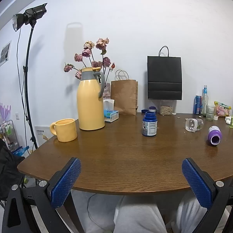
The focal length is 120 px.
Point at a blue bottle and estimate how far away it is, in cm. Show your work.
Pixel: (149, 124)
Edge pixels: (148, 136), (150, 111)
Apparent span = sqrt((150 - 148)^2 + (136 - 111)^2) = 25 px
Real span: about 10.7 cm
Distance = focal length * real span / apparent span = 120 * 10.7 / 25 = 51.4 cm
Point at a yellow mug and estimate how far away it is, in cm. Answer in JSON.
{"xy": [65, 129], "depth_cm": 42.3}
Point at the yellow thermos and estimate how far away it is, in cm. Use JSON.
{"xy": [90, 100], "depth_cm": 51.9}
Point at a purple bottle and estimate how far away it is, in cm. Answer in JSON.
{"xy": [214, 135], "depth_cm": 37.6}
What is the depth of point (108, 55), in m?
0.835
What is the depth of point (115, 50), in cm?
82.2
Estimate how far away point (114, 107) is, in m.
0.903
